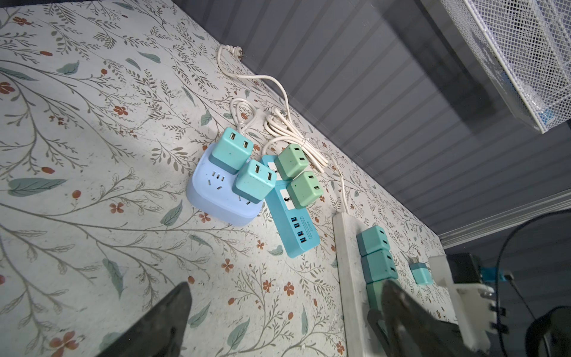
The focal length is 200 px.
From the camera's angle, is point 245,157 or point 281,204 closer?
point 245,157

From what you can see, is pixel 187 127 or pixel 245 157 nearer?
pixel 245 157

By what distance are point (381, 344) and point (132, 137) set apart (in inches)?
15.71

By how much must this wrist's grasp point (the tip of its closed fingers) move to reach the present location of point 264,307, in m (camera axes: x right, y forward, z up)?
(-0.025, 0.149, -0.095)

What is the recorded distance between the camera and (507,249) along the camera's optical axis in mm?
671

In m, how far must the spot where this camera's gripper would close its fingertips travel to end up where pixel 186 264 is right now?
0.166

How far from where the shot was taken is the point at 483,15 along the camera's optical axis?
333mm

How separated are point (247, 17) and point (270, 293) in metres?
0.571

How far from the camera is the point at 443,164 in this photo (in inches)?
25.19

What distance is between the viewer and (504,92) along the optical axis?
1.432ft

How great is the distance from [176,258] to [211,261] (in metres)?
0.037

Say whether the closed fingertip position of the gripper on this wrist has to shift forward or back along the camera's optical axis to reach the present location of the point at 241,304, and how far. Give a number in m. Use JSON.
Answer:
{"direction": "forward", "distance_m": 0.136}

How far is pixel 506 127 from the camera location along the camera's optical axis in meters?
0.539

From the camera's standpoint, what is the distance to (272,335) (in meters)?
0.232

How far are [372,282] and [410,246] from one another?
1.137 feet

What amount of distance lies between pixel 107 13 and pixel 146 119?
0.207 m

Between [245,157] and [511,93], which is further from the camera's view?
[511,93]

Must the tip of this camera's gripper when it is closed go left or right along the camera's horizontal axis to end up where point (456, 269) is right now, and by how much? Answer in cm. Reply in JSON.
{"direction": "right", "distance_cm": 19.6}

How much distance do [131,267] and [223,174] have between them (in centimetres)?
13.0

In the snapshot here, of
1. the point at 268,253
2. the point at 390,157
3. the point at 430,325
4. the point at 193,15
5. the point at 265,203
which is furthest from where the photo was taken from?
the point at 390,157

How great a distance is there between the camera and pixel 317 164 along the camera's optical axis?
46.2 centimetres

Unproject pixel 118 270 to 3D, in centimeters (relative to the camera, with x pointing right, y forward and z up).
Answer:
(-15.2, 18.1, -7.8)

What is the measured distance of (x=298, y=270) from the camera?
0.301 metres

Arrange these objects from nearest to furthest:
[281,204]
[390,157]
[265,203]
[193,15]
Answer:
[281,204] < [265,203] < [193,15] < [390,157]

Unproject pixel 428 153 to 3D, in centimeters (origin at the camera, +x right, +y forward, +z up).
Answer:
(44.8, 62.7, 7.5)

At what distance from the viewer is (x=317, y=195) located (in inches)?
11.81

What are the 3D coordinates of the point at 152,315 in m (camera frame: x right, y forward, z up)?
(-0.049, 0.073, -0.046)
